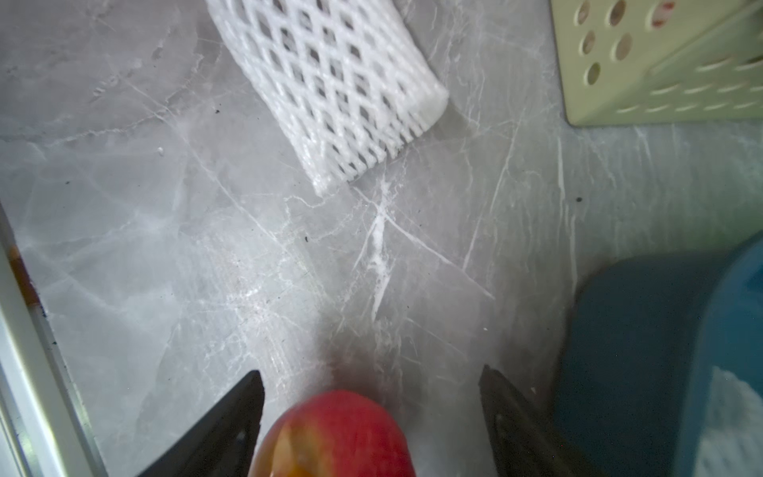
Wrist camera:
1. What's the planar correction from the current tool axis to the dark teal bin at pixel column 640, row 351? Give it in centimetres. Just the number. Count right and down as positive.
(+8.7, -1.6)
